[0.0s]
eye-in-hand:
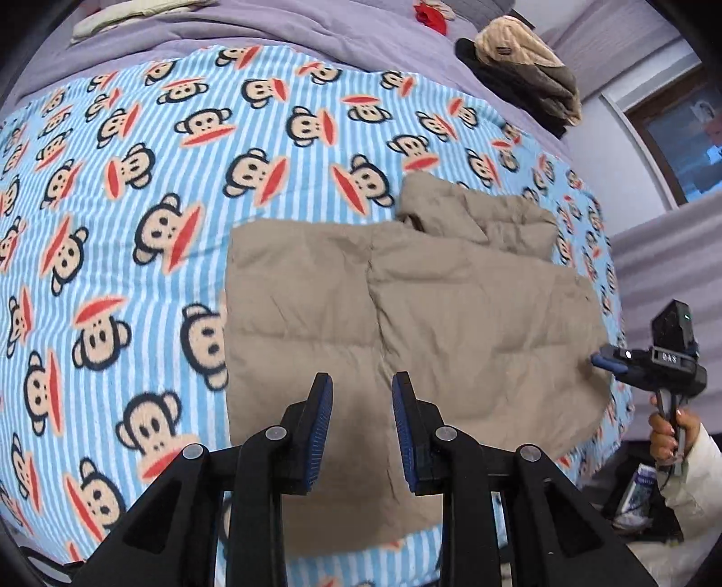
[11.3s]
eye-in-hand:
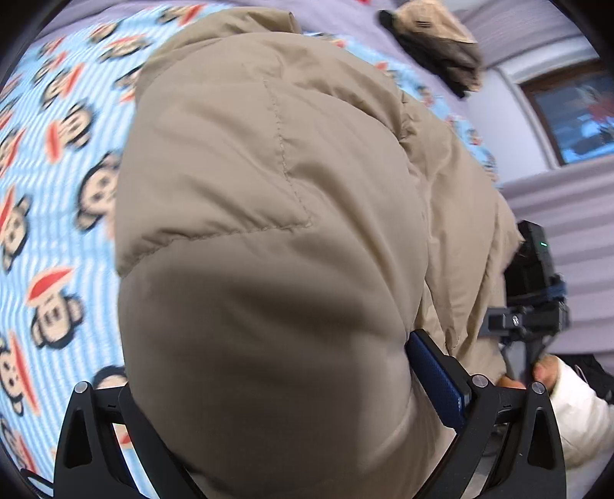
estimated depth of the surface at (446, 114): 19.3 inches
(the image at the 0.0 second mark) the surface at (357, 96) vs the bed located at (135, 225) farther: the surface at (357, 96)
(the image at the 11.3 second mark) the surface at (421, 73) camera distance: 19.4 inches
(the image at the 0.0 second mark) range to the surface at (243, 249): 7.5 inches
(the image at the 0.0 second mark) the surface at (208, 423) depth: 7.6 inches
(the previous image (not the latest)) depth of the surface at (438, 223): 10.8 inches
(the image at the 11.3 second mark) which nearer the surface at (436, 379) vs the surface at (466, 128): the surface at (436, 379)
